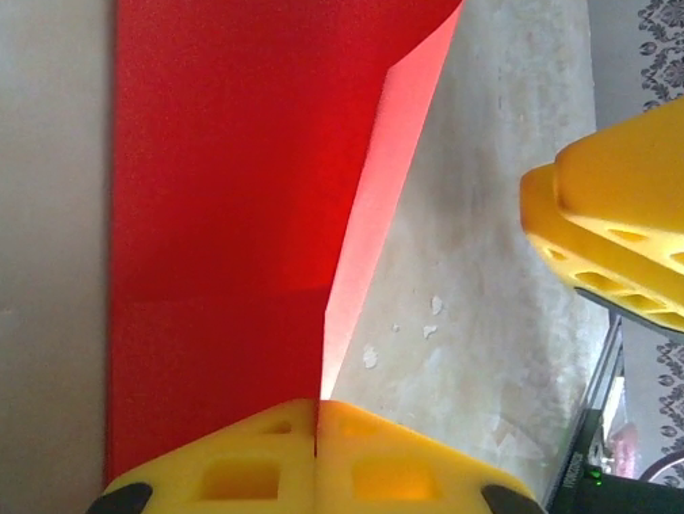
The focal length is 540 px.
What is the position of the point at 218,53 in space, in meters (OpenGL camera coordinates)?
(-0.023, 0.038, -0.096)

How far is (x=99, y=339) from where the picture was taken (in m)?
0.079

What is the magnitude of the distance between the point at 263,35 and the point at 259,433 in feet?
0.248

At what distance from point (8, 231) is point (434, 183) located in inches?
5.66

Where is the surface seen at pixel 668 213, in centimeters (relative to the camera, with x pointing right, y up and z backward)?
(5.8, 0.8, -9.7)

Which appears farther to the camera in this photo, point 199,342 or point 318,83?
point 318,83

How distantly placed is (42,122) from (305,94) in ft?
0.190

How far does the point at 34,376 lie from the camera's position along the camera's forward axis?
0.232 ft

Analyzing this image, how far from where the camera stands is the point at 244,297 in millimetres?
104

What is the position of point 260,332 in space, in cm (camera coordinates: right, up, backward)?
(-1.6, -1.5, -10.7)

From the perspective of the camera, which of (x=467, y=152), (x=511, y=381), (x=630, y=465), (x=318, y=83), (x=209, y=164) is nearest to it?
(x=209, y=164)

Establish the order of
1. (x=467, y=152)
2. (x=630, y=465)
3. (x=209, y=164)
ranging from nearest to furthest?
(x=209, y=164) < (x=467, y=152) < (x=630, y=465)

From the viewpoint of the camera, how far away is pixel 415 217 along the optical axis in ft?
0.571

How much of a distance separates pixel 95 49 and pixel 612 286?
12.9 cm

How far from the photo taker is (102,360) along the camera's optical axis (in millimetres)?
79

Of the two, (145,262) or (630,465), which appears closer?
(145,262)

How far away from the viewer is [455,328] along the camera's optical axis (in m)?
0.201

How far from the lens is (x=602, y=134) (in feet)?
0.350

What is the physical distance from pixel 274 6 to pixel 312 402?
7.9 centimetres

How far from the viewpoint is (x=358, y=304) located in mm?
143

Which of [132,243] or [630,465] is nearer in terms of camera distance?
[132,243]

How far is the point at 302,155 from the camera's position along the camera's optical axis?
11.5cm

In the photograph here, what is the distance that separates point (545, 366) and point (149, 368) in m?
0.279
